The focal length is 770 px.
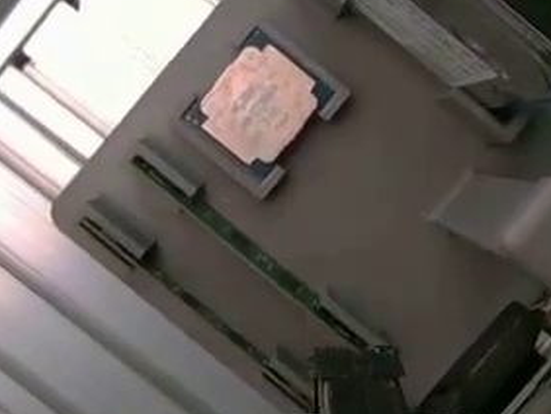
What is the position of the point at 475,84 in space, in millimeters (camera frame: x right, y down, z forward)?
(80, -49, 302)

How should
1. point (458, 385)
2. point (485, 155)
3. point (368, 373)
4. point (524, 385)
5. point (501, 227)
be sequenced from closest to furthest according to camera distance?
point (368, 373)
point (501, 227)
point (524, 385)
point (458, 385)
point (485, 155)

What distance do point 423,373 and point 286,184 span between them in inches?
4.32

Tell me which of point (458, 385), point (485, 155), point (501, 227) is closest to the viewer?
point (501, 227)

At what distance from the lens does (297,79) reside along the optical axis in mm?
346

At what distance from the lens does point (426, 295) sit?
0.366 metres

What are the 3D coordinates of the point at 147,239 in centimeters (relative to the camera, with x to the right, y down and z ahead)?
(-5.8, 1.4, 36.0)

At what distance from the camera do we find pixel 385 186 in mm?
363

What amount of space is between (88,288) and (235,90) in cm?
12.0

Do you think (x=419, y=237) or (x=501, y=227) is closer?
(x=501, y=227)

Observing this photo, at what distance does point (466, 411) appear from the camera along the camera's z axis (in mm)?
305

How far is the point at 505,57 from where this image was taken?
0.789ft

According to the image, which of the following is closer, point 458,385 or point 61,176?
point 458,385

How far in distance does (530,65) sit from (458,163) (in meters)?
0.133

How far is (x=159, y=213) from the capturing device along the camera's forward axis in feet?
1.201

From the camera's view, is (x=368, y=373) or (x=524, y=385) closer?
(x=368, y=373)

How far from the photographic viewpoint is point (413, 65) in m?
0.357

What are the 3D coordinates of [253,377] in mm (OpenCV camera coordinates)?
(-10, 80, 375)

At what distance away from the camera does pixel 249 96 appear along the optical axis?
34.7 cm

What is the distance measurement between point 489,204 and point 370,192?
74 millimetres

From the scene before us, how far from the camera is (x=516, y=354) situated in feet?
0.986

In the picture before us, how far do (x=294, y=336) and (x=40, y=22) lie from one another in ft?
0.636

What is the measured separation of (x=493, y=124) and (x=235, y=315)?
0.148m
